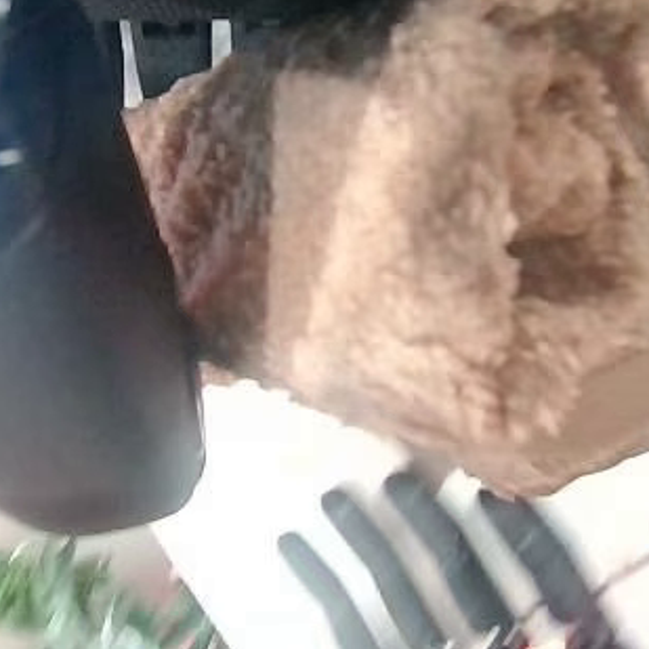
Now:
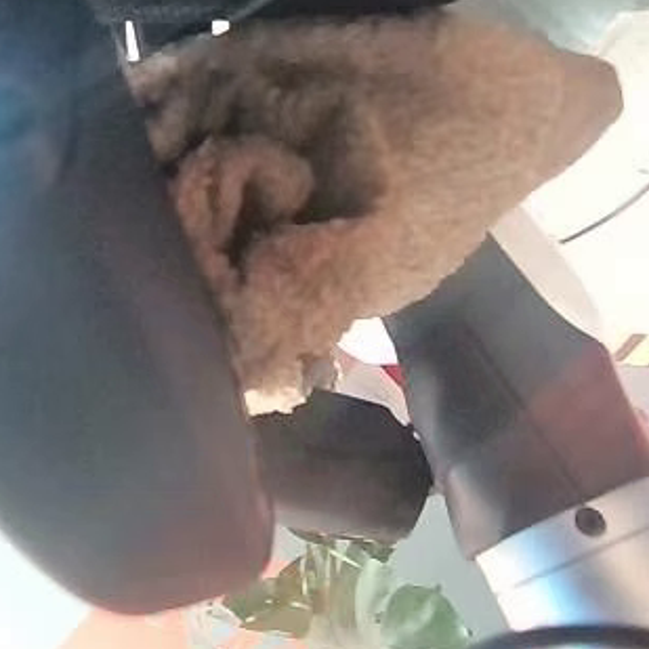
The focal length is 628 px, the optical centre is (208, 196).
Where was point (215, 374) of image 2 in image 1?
on the gripper
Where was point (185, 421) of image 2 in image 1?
on the gripper
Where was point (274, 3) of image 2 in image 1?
on the gripper
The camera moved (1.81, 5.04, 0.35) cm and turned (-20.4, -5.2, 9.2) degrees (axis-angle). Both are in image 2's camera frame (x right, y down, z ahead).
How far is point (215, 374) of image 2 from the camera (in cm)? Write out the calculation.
Same point in image 1: it moves with the camera, so can't triangulate
Depth ≈ 6.9 cm
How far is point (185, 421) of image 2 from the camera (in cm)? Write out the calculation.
Same point in image 1: it moves with the camera, so can't triangulate
Depth ≈ 6.7 cm
